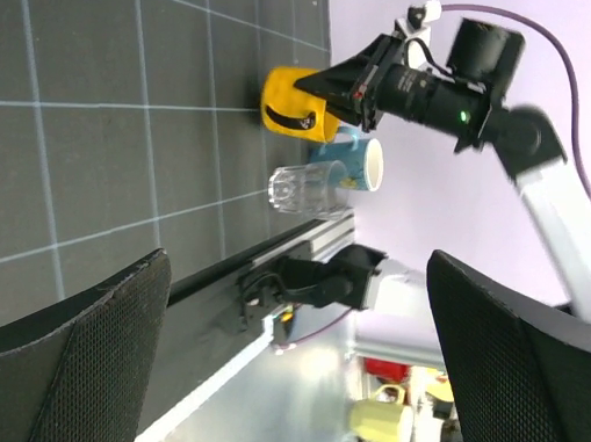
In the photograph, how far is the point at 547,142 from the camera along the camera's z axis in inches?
17.25

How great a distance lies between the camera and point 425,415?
4.684 feet

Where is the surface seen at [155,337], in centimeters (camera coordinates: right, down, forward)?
(-4.1, 3.4, 13.4)

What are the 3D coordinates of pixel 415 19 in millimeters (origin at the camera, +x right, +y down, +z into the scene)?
(141, -237, 520)

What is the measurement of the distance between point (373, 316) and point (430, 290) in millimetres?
839

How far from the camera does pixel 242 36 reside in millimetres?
561

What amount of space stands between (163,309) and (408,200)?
2.531 ft

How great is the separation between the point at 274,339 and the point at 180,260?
243mm

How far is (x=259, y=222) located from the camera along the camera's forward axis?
0.623 m

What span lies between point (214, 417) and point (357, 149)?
0.417m

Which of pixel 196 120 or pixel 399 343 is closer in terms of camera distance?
pixel 196 120

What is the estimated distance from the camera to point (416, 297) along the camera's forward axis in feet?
1.813

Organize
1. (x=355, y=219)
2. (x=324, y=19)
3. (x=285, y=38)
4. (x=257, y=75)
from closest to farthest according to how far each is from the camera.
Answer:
1. (x=257, y=75)
2. (x=285, y=38)
3. (x=324, y=19)
4. (x=355, y=219)

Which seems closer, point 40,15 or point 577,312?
point 40,15

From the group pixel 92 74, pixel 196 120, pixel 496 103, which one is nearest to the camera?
pixel 92 74

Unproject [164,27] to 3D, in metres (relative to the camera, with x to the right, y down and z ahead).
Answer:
(-0.129, -0.191, 0.442)

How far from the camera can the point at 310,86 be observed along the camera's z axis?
52.6 cm

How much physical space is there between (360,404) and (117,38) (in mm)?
855

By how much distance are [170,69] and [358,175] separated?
1.122 feet

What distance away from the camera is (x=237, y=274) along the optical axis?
0.576 m

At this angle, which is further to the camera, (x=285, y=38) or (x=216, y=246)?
(x=285, y=38)

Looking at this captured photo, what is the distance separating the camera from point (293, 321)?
0.720 metres

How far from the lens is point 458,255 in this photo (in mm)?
850
